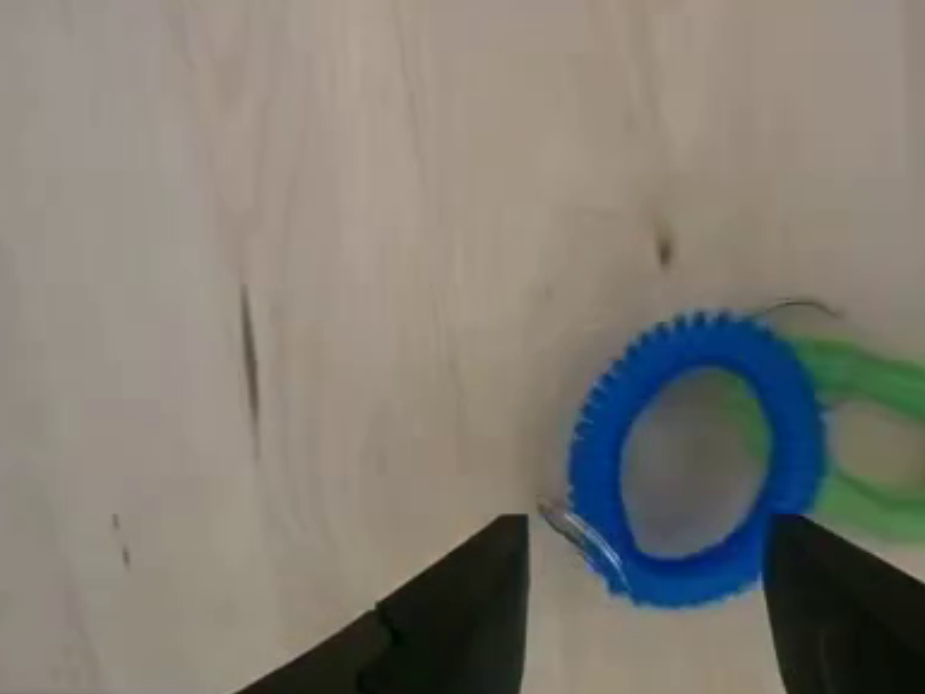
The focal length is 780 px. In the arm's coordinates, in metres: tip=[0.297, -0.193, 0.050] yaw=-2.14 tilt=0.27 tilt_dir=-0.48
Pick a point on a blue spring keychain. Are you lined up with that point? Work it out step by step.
Blue spring keychain: pixel (695, 459)
Where the gripper would land: (612, 501)
Offset right in the picture ≈ 0.017 m
Offset up in the picture ≈ 0.006 m
Picture right, in the arm's axes = (cos(yaw), sin(yaw)) = (cos(-2.14), sin(-2.14)) = (-0.539, -0.842)
Picture up, in the arm's axes = (-sin(yaw), cos(yaw)) = (0.842, -0.539)
Move = offset right × picture right + offset up × picture up = 0.017 × (-0.539, -0.842) + 0.006 × (0.842, -0.539) = (-0.004, -0.018) m
New position = tip + move = (0.297, -0.193) + (-0.004, -0.018) = (0.293, -0.211) m
Length of the move = √((-0.004)² + (-0.018)²) = 0.018 m
Lined up (within 0.02 m)? 0.018 < 0.02, so yes
